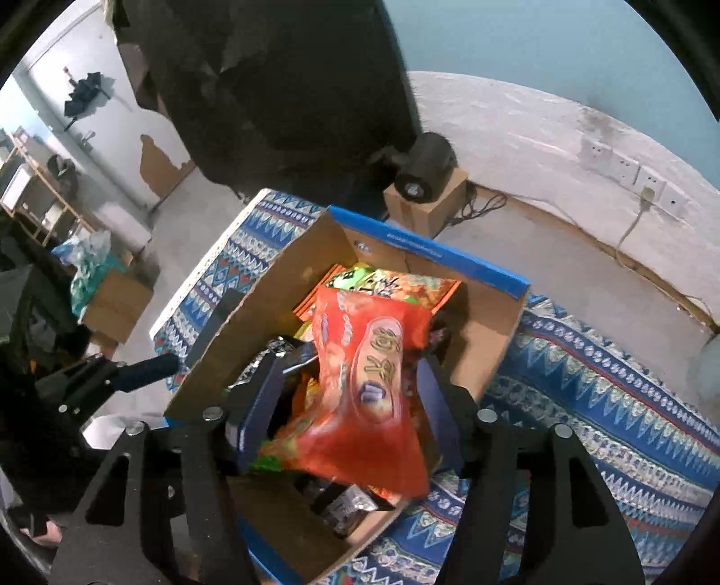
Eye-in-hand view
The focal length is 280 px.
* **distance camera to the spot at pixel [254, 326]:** 0.285 m.
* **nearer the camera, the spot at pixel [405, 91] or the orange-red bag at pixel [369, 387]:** The orange-red bag at pixel [369, 387].
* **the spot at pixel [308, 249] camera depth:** 0.304 m.
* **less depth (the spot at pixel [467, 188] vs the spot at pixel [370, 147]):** The spot at pixel [370, 147].
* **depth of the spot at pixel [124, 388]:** 0.142 m.
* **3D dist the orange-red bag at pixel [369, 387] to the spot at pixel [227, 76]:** 0.528 m.
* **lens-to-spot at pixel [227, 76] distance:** 0.345 m.
